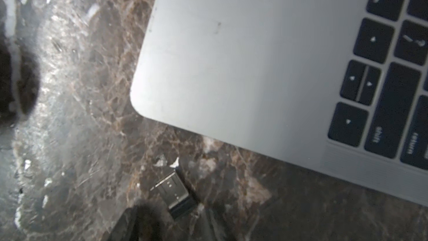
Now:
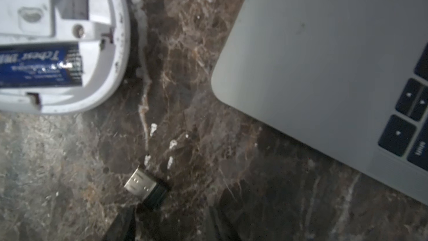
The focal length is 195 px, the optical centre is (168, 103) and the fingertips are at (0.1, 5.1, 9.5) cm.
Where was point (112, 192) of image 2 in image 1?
out of view
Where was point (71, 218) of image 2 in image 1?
out of view
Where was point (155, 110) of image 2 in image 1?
[28, 145]
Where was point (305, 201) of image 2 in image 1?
out of view
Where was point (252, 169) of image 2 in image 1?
[135, 211]
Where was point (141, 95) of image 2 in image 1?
[14, 130]
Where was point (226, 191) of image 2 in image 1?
[106, 234]
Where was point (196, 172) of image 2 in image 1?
[73, 213]
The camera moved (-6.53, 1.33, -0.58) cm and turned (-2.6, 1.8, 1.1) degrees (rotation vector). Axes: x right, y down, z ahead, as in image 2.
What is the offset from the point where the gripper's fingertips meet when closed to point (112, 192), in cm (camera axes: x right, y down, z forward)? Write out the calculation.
Same point in image 1: out of view, so can't triangulate
Depth by eye ≈ 10.3 cm
Right of the camera ≈ -3.0 cm
Down from the camera ≈ 4.4 cm
Offset = (right, down, depth) - fingertips = (-3.0, 4.4, 10.3) - (0.1, 5.1, 9.5) = (-3.1, -0.7, 0.8) cm
Would closing now pinch that exact spot? maybe
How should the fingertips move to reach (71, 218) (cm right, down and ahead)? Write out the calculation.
Same point in image 1: out of view, so can't triangulate
Depth by eye ≈ 10.3 cm
Right of the camera ≈ -5.1 cm
Down from the camera ≈ 5.7 cm
Offset = (right, down, depth) - fingertips = (-5.1, 5.7, 10.3) - (0.1, 5.1, 9.5) = (-5.2, 0.6, 0.8) cm
Would closing now pinch that exact spot? no
